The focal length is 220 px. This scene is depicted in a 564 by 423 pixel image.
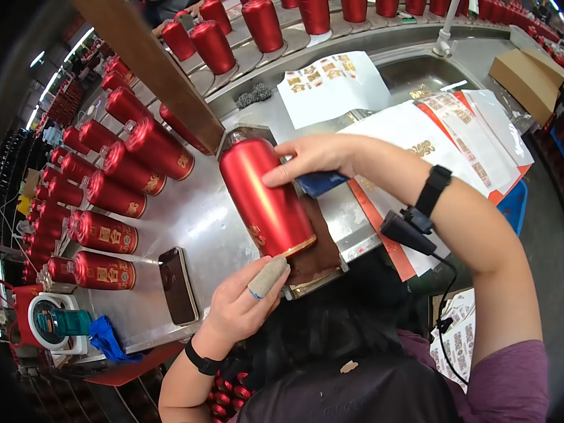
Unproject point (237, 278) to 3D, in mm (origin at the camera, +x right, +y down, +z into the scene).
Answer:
(-51, 75, 233)

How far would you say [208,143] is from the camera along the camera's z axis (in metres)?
0.311

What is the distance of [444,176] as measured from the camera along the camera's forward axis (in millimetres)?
186

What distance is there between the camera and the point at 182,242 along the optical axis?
1.370 ft

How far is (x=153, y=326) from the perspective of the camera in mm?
377

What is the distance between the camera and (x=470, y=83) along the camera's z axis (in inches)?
14.53

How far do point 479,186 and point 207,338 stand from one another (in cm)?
53.5

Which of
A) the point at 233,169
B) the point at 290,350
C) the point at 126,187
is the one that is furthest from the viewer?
the point at 126,187

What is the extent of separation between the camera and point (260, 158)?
28.0cm

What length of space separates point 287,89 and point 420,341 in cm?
63.3

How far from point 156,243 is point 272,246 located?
326 millimetres

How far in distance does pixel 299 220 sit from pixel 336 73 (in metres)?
0.385

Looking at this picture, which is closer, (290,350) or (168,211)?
(290,350)

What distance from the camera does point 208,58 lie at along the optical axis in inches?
18.06

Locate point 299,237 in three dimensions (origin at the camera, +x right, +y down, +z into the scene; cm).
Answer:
(2.2, 3.3, 27.7)

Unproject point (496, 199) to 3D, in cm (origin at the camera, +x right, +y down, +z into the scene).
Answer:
(41.2, -2.6, 26.4)

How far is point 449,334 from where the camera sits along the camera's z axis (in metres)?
0.433

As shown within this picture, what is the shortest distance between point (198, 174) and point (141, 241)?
226mm

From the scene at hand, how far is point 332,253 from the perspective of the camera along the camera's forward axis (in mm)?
292

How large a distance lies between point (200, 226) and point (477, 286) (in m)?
0.465

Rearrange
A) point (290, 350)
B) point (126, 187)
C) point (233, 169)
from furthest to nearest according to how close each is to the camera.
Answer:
point (126, 187), point (290, 350), point (233, 169)
